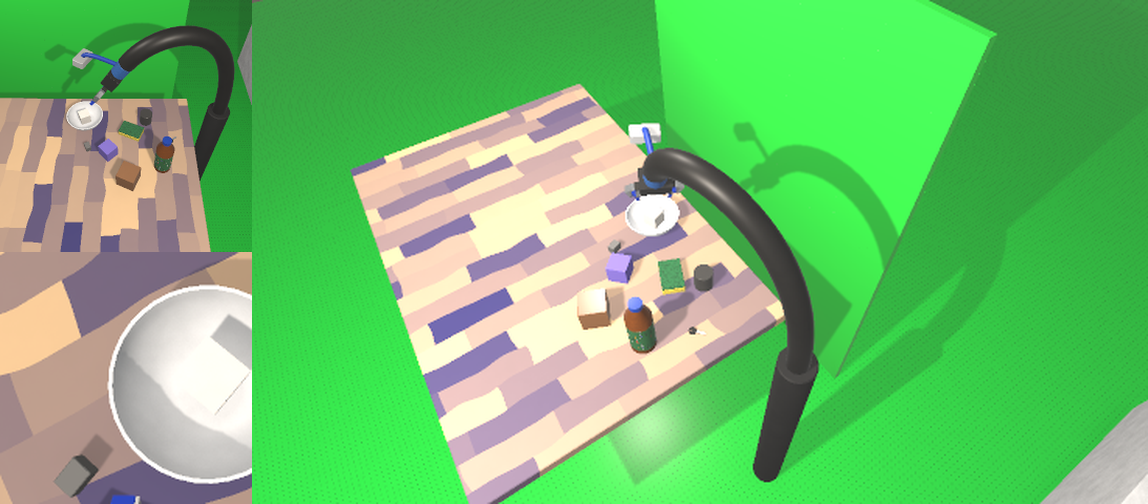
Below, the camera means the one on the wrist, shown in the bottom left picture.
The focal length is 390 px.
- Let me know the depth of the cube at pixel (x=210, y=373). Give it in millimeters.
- 261 mm
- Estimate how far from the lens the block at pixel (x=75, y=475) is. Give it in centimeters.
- 29.8 cm
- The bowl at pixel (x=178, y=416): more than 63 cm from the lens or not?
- no
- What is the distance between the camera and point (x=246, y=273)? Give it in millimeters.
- 305 mm
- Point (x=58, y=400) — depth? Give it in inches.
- 13.0 in
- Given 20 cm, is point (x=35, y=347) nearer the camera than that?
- no
